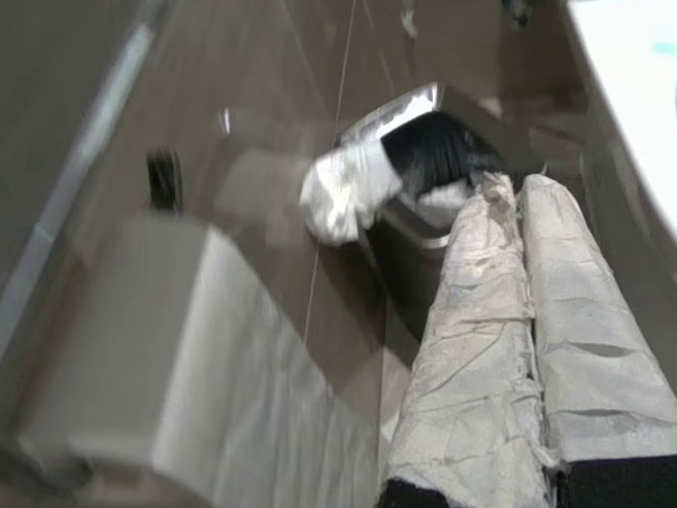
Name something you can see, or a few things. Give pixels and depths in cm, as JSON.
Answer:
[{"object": "white toilet bowl", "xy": [625, 75], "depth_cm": 55.5}, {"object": "small steel waste bin", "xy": [421, 159], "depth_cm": 85.4}]

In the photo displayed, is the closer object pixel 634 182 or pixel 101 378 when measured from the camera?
pixel 101 378

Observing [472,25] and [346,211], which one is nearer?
[346,211]

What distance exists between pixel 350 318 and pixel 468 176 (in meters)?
0.230

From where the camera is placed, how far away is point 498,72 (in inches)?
45.23

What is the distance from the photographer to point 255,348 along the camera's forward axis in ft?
1.063

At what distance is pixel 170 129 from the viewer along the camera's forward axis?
0.460 metres

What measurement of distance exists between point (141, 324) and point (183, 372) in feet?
0.083

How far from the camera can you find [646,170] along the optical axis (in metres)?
0.491

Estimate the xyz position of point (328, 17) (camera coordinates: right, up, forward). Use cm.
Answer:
(-1.0, 29.8, 84.6)

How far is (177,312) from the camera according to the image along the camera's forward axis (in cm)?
28.4

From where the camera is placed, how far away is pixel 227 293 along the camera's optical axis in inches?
12.00

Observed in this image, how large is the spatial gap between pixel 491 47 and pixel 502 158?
473 mm

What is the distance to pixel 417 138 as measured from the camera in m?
0.822

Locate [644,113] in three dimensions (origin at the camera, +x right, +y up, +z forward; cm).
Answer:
(25.6, 11.8, 52.5)

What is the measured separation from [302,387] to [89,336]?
130mm

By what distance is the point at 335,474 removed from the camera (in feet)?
1.354

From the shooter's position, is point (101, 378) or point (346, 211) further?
point (346, 211)
